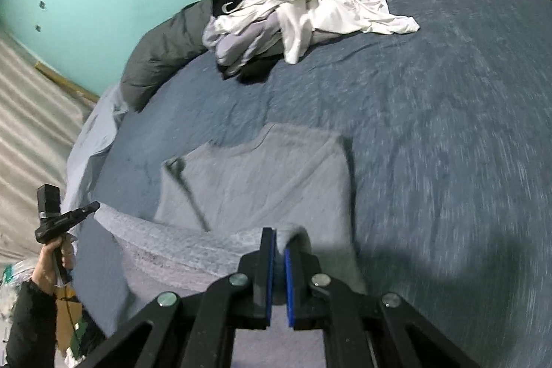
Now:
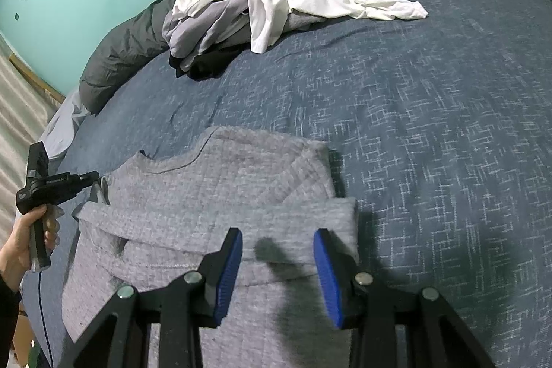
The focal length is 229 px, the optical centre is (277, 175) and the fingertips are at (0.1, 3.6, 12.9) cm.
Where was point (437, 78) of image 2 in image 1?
[416, 86]
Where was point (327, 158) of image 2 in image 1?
[342, 143]
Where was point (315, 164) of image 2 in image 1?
[336, 147]
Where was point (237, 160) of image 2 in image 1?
[289, 145]
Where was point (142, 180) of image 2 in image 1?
[214, 162]
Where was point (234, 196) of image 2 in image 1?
[289, 168]
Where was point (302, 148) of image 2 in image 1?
[328, 136]
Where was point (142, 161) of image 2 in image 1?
[213, 148]
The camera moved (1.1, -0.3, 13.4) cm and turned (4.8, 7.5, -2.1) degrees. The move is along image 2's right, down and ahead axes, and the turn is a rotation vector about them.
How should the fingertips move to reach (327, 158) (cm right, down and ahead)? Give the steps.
Match in image 1: (342, 143)
Lens distortion: too large to triangulate
Depth ≈ 15.9 cm
Right of the camera = (x - centre x) * depth / focal length = (327 - 277) * 15.9 / 229 = 3.5 cm
Down from the camera = (y - centre y) * depth / focal length = (158 - 175) * 15.9 / 229 = -1.2 cm
Offset = (right, down, depth) - fingertips = (3.5, -1.2, 15.9) - (0.1, 3.6, 12.9) = (3.4, -4.8, 3.0) cm
Is that point where the fingertips would close? no
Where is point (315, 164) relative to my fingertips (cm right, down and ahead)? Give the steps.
Match in image 1: (336, 147)
Lens distortion: too large to triangulate
Depth ≈ 15.5 cm
Right of the camera = (x - centre x) * depth / focal length = (315 - 277) * 15.5 / 229 = 2.6 cm
Down from the camera = (y - centre y) * depth / focal length = (164 - 175) * 15.5 / 229 = -0.7 cm
Offset = (right, down, depth) - fingertips = (2.6, -0.7, 15.5) - (0.1, 3.6, 12.9) = (2.5, -4.3, 2.6) cm
Is that point where the fingertips would close? no
